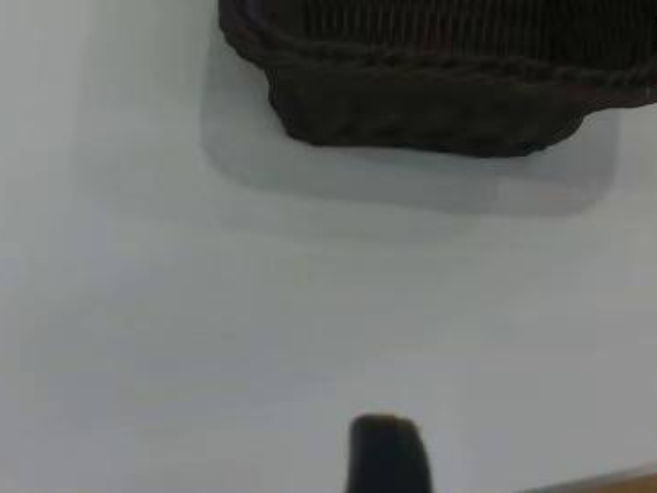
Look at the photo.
**How far is pixel column 636, row 387 from where the picture was taken in mm?**
498 mm.

**How far is pixel column 603, row 477 from me, looking through this camera in mm?**
477 mm.

**Could you estimate how far pixel column 116, row 312 is from the camera in mm?**
499 mm.

**I need the actual distance from pixel column 459, row 29 to pixel column 416, row 333, not the on-screen one. Measure in mm.**
172 mm.

